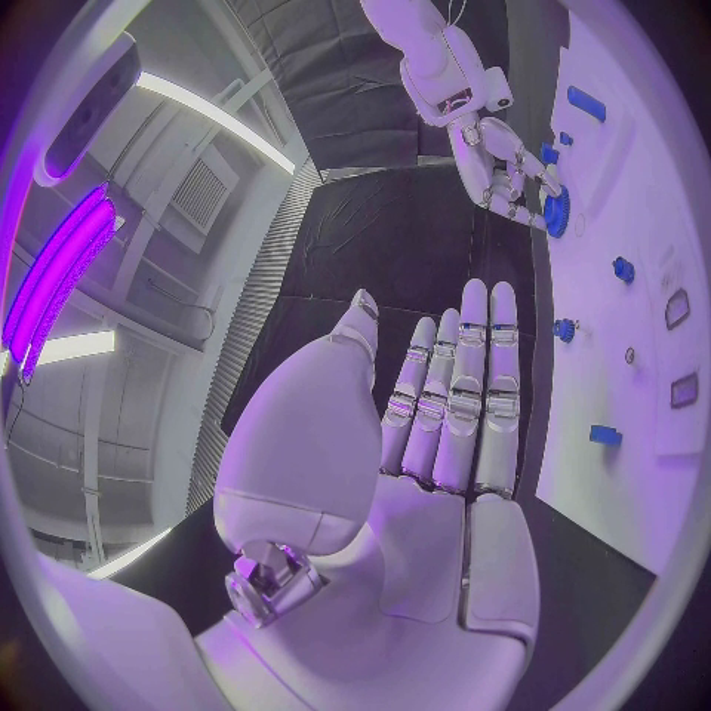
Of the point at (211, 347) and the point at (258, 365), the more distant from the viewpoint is the point at (211, 347).
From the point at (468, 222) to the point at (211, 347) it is 1869 mm.
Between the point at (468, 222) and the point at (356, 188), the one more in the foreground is the point at (468, 222).
